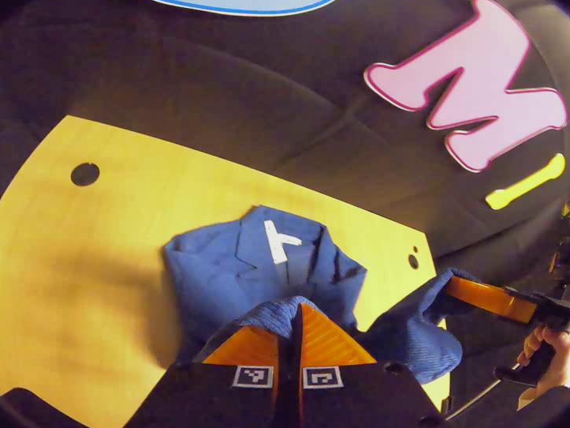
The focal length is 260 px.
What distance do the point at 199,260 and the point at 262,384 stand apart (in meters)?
0.317

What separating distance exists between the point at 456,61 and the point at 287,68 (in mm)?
228

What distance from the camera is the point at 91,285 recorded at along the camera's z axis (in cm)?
26.9

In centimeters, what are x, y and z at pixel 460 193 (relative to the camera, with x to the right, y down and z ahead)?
(42.8, -6.0, 51.0)

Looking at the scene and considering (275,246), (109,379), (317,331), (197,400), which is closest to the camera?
(197,400)

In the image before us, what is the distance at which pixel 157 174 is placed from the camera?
0.413 meters

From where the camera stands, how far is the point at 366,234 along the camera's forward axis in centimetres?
62.3

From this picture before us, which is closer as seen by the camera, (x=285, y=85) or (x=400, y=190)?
(x=285, y=85)

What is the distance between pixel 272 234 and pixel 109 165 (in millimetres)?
342

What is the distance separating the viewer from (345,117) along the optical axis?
13.83 inches

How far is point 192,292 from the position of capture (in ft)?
1.067

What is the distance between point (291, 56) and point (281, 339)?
32.9 cm

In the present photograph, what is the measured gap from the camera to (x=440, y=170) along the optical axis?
0.442 m

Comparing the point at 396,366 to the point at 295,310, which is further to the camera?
the point at 295,310

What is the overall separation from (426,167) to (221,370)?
505 millimetres

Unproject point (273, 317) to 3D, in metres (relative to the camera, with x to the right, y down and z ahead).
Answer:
(-0.006, 0.061, 0.120)

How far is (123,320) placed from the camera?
270 mm

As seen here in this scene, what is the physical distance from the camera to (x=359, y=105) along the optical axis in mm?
325

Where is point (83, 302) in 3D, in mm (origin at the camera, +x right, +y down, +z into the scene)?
(-283, 137, 248)

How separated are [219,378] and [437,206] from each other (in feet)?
2.195

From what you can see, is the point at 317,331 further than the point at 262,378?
Yes

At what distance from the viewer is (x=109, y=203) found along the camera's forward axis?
13.57 inches

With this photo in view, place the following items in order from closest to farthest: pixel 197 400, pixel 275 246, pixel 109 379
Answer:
pixel 197 400, pixel 109 379, pixel 275 246
